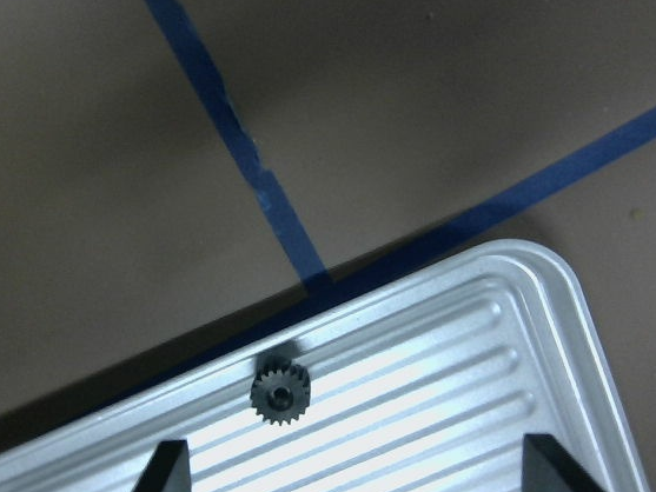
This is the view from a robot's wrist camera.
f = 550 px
I'd like the distance from the camera to the surface at (512, 420). Measure in inches. No need to be exact. Answer in JSON. -> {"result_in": 8}
The surface at (134, 421) is how far from the camera, in inches? No need to be exact. Answer in JSON. -> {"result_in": 8}
distance the surface at (70, 438) and the surface at (512, 420)
Measure in inches. No need to be exact. Answer in JSON. -> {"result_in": 7}
How far is it from the surface at (326, 400) over to the surface at (134, 421), in inches? No need to be exact. Answer in JSON. -> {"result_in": 3}
